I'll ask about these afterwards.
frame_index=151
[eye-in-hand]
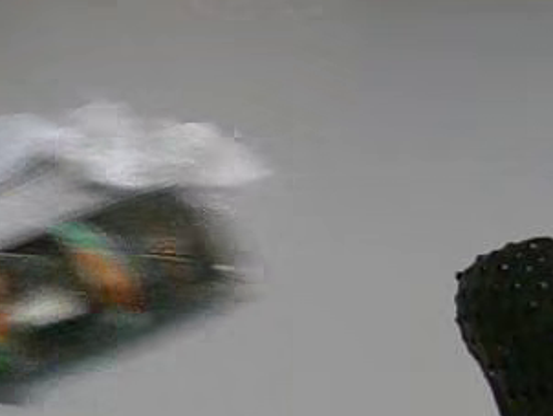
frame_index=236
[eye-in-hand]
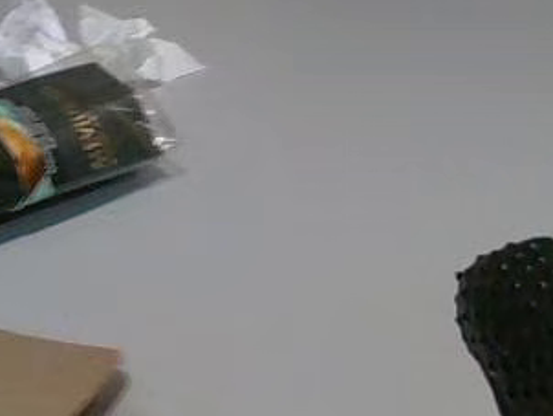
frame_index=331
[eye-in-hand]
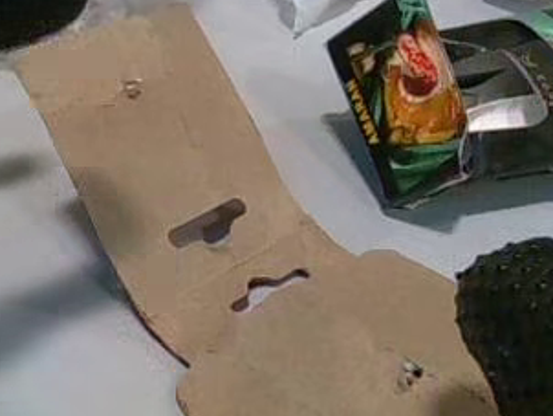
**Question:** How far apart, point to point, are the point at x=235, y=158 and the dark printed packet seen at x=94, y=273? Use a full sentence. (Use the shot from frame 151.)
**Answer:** The actual distance between the point at x=235, y=158 and the dark printed packet seen at x=94, y=273 is close to 13.5 cm.

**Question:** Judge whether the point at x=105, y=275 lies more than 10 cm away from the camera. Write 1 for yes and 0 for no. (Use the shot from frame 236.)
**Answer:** 1

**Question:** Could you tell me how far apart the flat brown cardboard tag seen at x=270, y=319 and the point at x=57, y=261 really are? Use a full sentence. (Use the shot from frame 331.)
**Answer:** As the crow flies, the flat brown cardboard tag seen at x=270, y=319 to the point at x=57, y=261 is 5.2 cm.

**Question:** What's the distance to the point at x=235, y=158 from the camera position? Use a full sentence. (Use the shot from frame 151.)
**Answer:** The distance from the camera to the point at x=235, y=158 is 34.9 cm.

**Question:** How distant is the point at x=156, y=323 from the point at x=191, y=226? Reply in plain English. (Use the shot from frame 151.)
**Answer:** Straight-line distance, the point at x=191, y=226 to the point at x=156, y=323: 3.6 cm.

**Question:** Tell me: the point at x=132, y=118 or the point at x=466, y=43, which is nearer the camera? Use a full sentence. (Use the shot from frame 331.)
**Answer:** Measured from the camera, the closer of the point at x=132, y=118 and the point at x=466, y=43 is the point at x=132, y=118.

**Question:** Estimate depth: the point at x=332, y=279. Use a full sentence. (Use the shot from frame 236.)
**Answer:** The point at x=332, y=279 appears at a camera distance of 19.8 cm.

